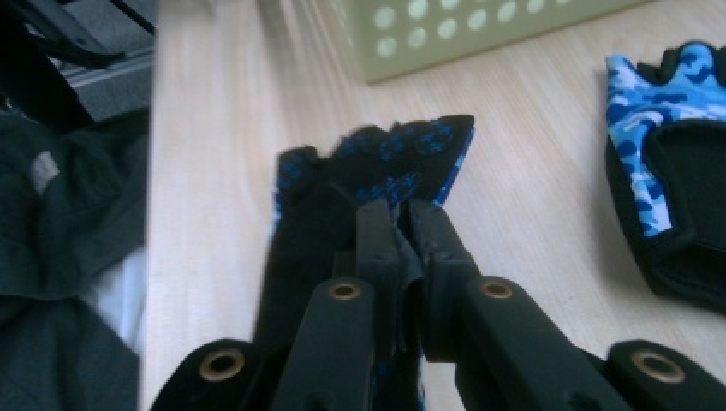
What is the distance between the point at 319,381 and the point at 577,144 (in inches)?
6.32

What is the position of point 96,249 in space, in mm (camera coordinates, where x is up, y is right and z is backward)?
(-31, -190, -264)

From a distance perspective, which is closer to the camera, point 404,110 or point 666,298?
point 666,298

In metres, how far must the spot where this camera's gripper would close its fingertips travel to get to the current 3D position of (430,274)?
0.038

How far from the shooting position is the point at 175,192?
17.9 cm

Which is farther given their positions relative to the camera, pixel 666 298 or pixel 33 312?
pixel 33 312

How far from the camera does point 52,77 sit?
42.8cm

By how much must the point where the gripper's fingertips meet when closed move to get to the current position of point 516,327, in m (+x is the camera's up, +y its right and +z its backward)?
(-0.013, 0.016, 0.053)

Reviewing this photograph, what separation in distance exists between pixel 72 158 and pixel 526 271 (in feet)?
1.166

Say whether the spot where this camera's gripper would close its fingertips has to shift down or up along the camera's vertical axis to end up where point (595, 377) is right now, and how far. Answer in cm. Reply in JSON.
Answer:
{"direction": "down", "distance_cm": 1.6}

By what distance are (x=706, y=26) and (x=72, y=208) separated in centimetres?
41.3

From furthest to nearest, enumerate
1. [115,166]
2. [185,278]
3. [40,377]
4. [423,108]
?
[115,166]
[40,377]
[423,108]
[185,278]

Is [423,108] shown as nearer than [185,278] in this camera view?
No

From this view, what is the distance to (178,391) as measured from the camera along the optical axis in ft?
0.167

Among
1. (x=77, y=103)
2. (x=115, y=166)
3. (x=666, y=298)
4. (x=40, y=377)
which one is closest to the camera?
(x=666, y=298)

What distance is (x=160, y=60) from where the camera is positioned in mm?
225

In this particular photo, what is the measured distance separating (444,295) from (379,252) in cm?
1.6

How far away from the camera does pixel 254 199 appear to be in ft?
0.562

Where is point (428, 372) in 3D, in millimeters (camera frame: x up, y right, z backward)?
(-55, 22, -123)

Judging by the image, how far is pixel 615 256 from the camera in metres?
0.140

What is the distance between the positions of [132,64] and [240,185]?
1.400 metres

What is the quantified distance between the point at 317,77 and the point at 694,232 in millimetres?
174

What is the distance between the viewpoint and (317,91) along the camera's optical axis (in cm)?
19.8

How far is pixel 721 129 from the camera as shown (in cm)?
13.9

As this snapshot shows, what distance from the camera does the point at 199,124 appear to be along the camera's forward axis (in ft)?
0.647

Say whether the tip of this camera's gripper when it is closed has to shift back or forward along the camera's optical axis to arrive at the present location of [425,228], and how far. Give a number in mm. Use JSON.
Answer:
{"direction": "back", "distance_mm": 25}

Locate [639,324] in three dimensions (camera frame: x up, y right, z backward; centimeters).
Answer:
(-4.1, 9.6, -12.8)
